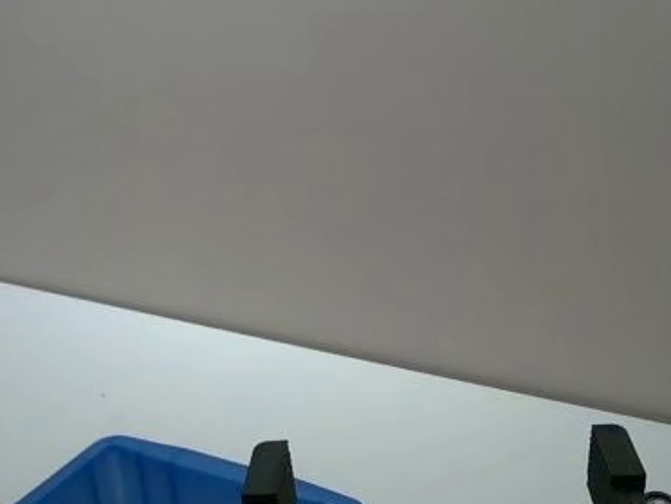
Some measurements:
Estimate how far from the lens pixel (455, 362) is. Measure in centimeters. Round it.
63cm
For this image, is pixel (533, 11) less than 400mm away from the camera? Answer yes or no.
no
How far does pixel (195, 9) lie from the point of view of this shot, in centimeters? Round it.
63cm
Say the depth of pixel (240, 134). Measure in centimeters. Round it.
65cm
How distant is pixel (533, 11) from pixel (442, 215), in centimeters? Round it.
17cm
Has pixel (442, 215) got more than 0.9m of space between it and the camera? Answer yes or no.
no
